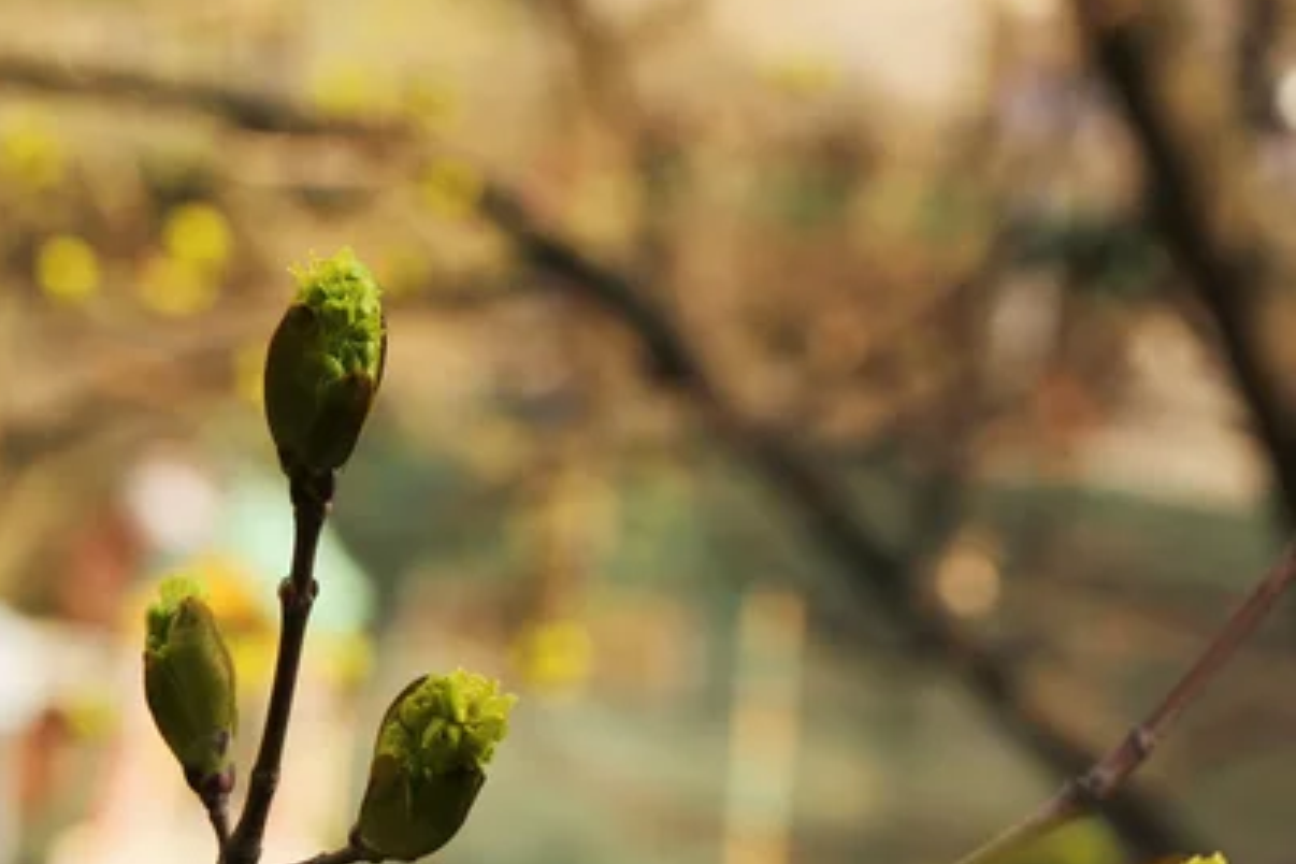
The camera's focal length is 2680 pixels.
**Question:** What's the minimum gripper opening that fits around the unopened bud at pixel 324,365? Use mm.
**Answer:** 9 millimetres.

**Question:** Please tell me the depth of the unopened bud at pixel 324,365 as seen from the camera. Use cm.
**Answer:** 20.3 centimetres.

